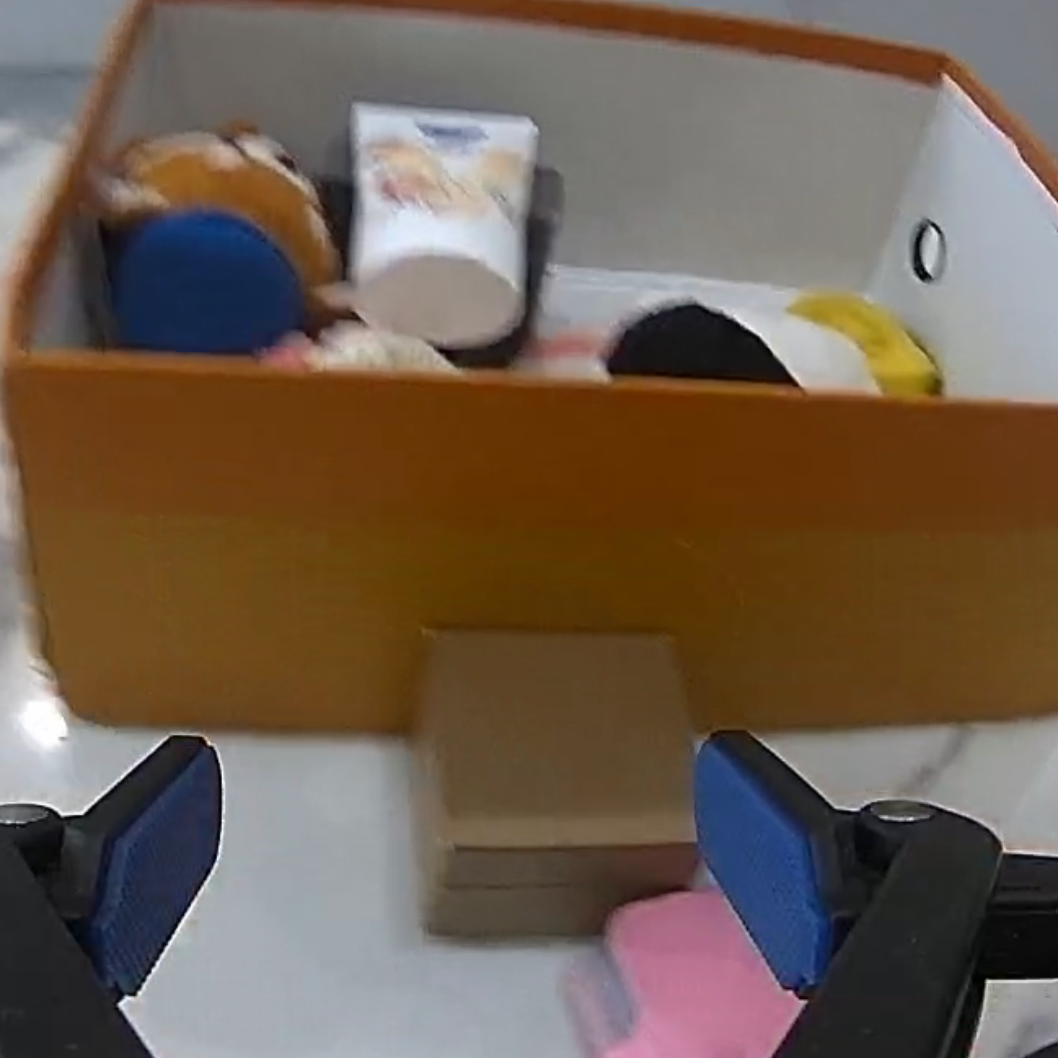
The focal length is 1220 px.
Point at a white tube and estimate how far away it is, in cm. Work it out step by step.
Position in the image: (437, 211)
Edges: (349, 228), (532, 234)
Size in the image = sqrt((532 - 349)**2 + (234 - 228)**2) = 183 px
True size ~ 4.8 cm
Depth = focal length * true size / size in the image = 1220 * 4.8 / 183 = 32.0 cm
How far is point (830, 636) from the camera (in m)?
0.292
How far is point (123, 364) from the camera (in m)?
0.222
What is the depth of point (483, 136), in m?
0.366
